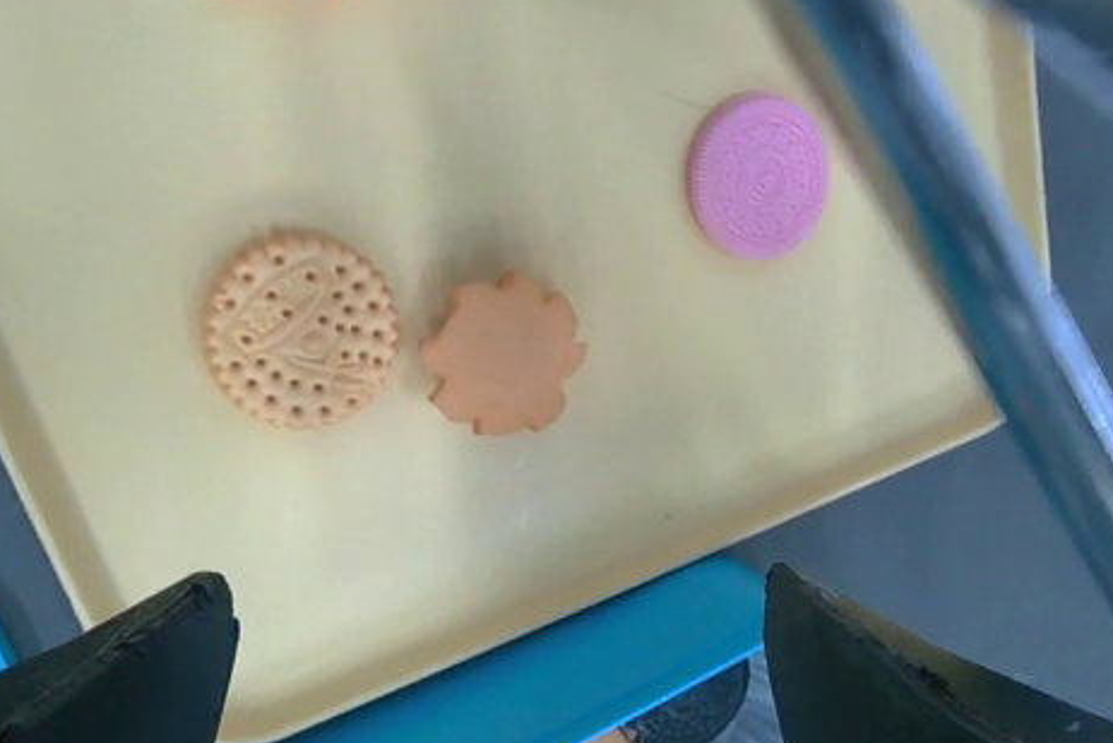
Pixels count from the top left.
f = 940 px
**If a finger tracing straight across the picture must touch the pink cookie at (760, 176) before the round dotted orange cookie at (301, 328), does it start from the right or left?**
right

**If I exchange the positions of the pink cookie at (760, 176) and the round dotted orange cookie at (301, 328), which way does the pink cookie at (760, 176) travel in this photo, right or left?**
left

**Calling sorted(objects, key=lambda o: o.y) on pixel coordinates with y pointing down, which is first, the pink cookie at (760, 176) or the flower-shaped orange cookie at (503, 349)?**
the pink cookie

